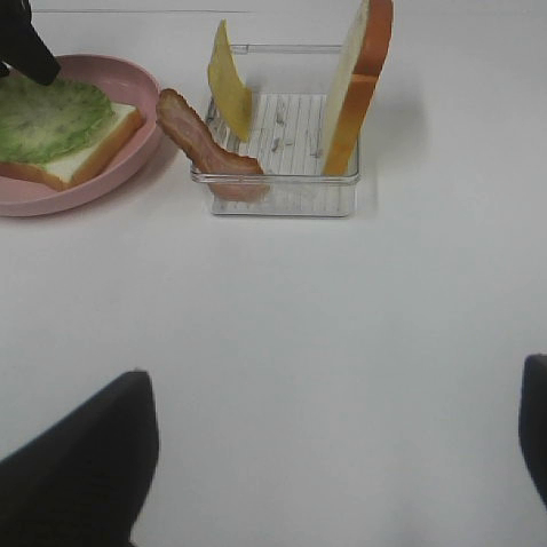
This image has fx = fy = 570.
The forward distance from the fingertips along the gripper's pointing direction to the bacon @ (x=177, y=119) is 340mm.
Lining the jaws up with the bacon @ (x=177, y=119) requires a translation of 107mm to the left and 13mm up.
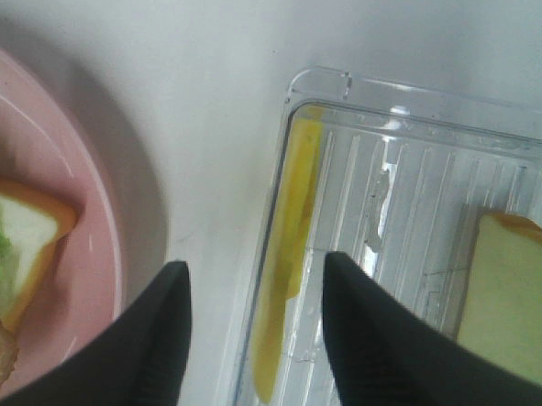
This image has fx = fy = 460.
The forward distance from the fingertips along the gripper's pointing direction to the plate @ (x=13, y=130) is 88mm.
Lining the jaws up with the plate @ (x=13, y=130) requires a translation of 97mm to the left and 19mm up.
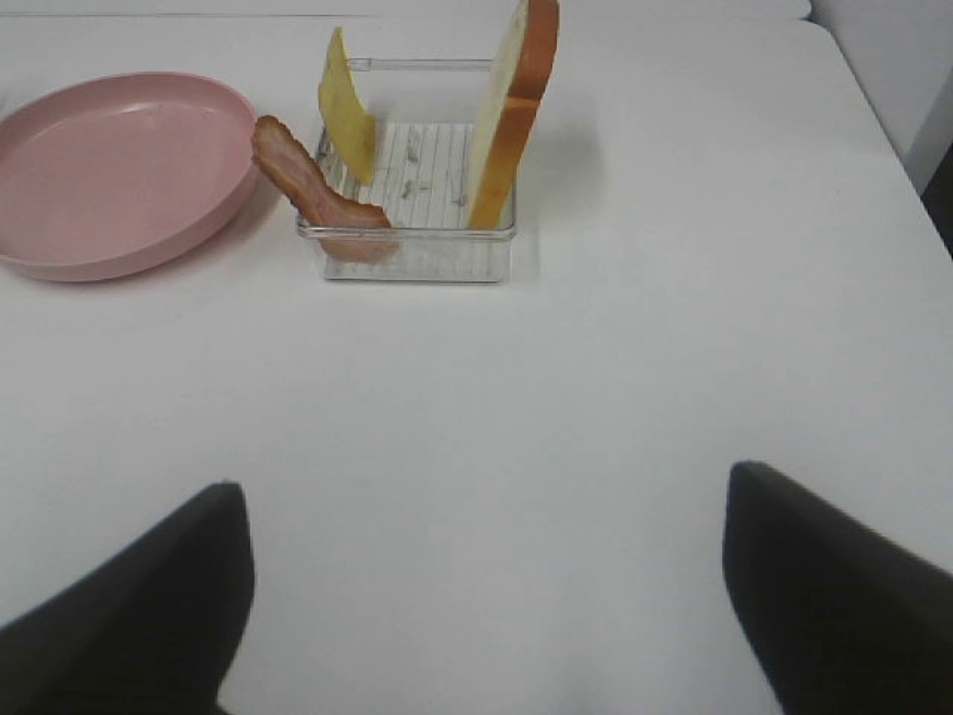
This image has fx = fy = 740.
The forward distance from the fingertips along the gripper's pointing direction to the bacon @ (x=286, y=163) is 342mm.
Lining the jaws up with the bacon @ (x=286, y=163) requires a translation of 103mm to the left and 8mm up.
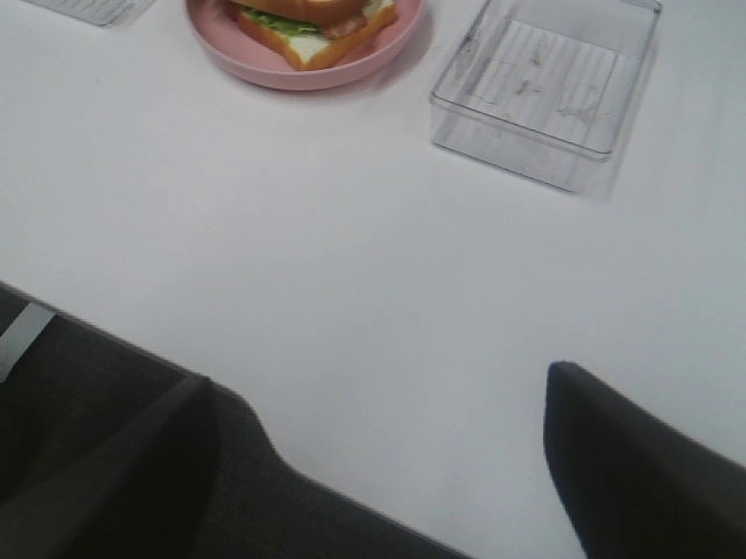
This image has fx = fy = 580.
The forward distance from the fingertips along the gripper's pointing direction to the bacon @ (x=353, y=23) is 413mm.
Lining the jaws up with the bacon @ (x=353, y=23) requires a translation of 7mm to the left and 81mm up.
